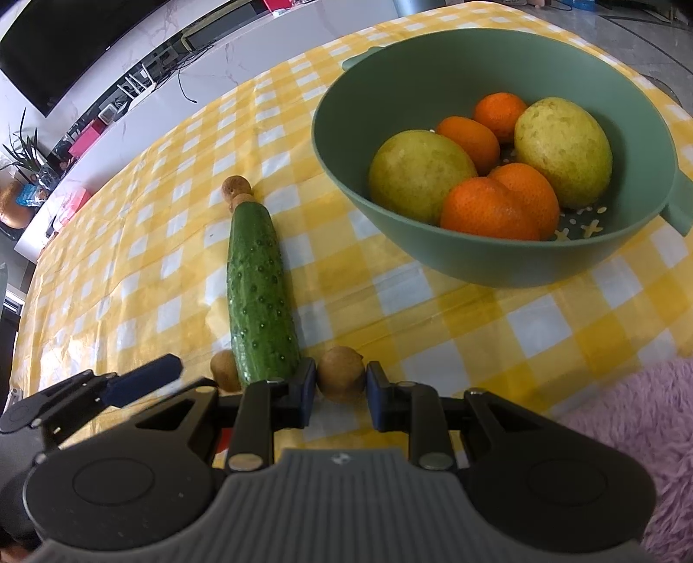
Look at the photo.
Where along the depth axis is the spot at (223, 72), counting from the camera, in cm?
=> I'd say 128 centimeters.
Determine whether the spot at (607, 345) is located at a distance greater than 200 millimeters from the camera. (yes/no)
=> No.
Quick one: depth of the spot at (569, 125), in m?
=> 0.13 meters from the camera.
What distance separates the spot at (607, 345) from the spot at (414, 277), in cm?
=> ~12 centimeters
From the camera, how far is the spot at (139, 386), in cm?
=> Approximately 16 centimeters.
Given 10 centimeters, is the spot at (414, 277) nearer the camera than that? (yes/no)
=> No.
